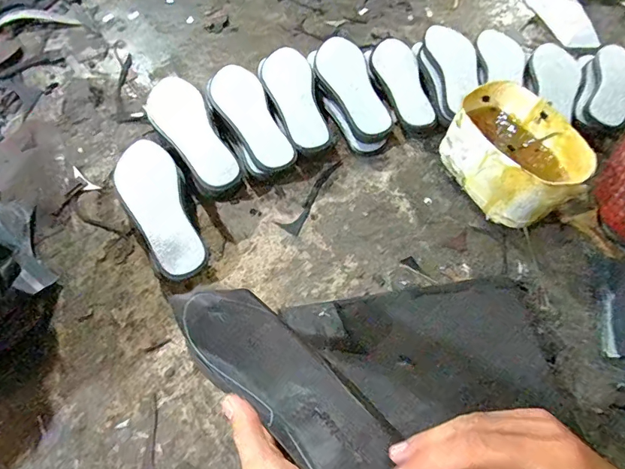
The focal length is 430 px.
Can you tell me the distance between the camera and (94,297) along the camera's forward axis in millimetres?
590

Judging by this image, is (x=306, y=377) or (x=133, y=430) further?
(x=133, y=430)

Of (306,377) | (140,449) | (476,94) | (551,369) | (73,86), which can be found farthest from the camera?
(73,86)

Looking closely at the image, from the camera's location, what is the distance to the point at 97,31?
851 millimetres

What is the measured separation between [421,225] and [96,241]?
494 millimetres

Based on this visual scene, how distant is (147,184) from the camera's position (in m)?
0.640

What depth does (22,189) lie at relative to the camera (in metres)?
0.667

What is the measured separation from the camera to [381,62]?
2.714 ft

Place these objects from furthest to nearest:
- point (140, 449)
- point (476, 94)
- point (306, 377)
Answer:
point (476, 94) → point (140, 449) → point (306, 377)

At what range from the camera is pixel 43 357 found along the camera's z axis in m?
0.550

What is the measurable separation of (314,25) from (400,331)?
665 mm

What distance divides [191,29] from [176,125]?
0.306 meters

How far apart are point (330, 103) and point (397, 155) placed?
0.506 feet

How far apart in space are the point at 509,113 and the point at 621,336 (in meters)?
0.355

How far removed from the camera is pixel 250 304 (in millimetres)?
414

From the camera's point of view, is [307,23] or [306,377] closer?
[306,377]

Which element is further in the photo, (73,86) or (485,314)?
(73,86)

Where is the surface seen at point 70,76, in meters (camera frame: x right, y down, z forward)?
(-0.445, -0.291, 0.786)

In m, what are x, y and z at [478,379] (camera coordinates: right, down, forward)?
(0.213, 0.187, 0.559)

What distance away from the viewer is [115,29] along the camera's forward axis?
85.9 centimetres

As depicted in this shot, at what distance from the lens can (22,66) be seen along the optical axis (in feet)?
2.635

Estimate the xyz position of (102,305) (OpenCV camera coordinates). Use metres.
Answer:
(-0.289, 0.098, 0.588)

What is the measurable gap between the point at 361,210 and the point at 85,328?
0.435 metres
